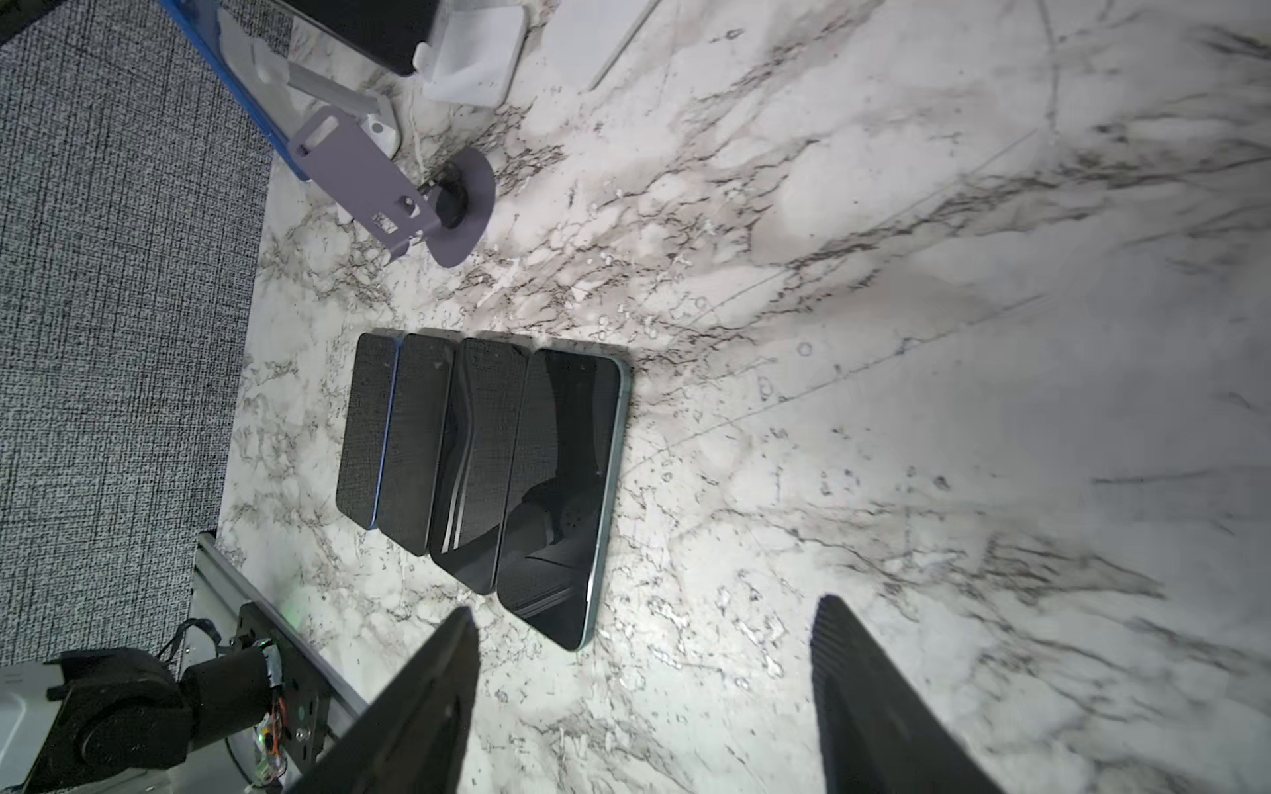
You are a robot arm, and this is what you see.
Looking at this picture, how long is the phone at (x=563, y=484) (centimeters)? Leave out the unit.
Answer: 14.5
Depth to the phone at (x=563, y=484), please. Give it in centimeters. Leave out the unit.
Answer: 24.5
